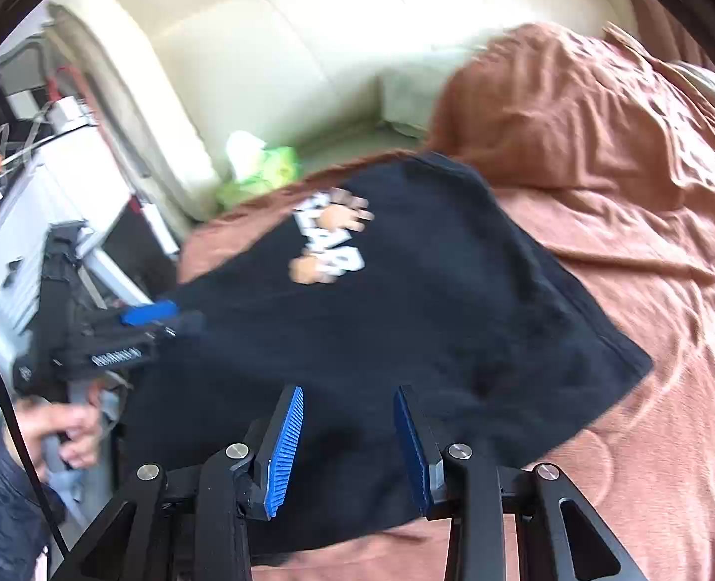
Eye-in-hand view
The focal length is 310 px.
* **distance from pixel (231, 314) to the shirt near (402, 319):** 0.130 meters
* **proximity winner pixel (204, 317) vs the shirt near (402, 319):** The shirt near (402, 319)
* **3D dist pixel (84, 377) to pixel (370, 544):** 0.212 meters
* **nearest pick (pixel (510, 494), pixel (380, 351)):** Pixel (510, 494)
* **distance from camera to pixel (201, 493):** 0.056 meters
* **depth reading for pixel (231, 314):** 0.228 meters
